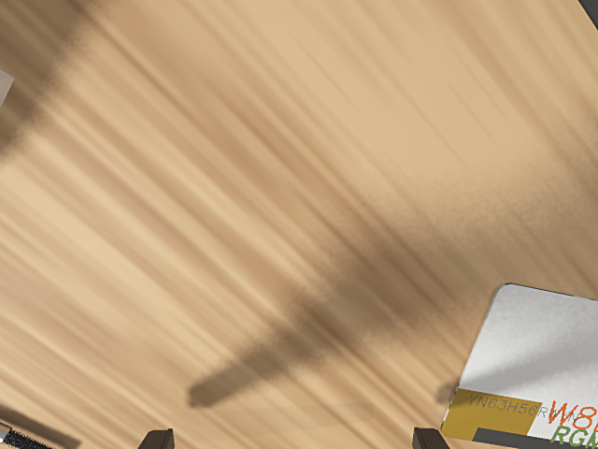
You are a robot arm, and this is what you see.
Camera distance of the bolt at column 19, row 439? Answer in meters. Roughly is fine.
0.13
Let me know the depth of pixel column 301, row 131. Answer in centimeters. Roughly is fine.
10
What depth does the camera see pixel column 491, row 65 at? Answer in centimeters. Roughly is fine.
10
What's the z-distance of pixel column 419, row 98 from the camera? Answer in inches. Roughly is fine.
4
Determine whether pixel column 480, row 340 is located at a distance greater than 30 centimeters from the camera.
No.
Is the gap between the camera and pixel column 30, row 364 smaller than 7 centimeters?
No.
